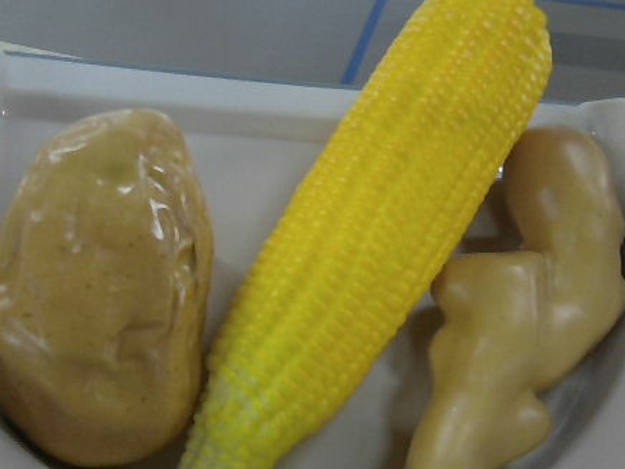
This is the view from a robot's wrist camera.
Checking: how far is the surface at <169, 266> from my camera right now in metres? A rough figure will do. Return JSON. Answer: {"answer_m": 0.15}
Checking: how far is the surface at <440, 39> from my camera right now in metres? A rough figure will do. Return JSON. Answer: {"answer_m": 0.19}
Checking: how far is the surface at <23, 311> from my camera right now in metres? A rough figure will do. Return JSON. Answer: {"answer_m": 0.15}
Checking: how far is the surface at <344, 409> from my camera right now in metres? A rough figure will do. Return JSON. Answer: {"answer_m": 0.20}
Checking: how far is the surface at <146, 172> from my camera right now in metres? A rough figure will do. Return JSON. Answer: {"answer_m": 0.16}
